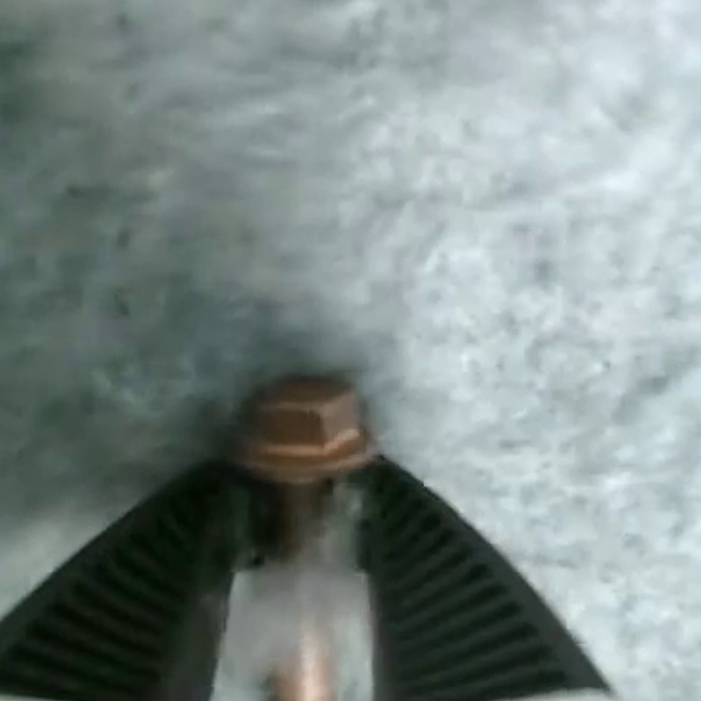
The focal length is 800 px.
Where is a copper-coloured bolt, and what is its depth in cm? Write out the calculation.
Location: (304, 428)
Endpoints: (236, 431), (371, 431)
Apparent span = 371 − 236 = 135 px
True span ≈ 2.0 cm
Distance = focal length × true span / apparent span = 800 × 2.0 / 135 = 11.9 cm
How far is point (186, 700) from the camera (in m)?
0.089
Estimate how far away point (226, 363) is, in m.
0.117
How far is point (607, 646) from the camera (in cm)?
12.9
